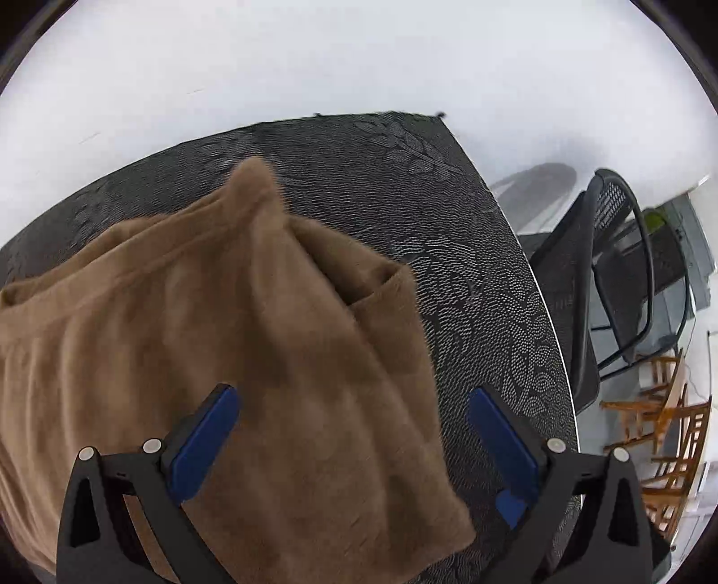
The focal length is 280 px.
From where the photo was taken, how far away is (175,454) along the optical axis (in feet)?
0.182

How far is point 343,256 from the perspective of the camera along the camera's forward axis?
0.618 feet

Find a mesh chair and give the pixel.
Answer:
[619,270]

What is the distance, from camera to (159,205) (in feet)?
0.603

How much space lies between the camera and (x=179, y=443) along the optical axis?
6.1 centimetres

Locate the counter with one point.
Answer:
(471, 252)

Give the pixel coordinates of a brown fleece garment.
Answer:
(251, 369)
